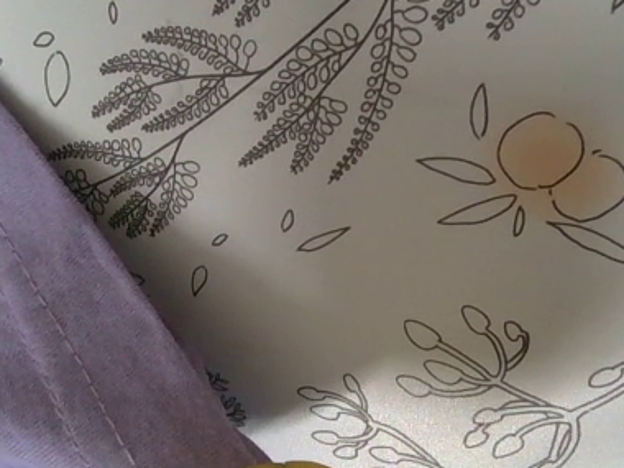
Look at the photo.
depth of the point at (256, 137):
96 millimeters
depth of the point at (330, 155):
94 millimeters
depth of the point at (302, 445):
114 millimeters
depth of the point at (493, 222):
91 millimeters
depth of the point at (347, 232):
97 millimeters
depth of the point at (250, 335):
109 millimeters
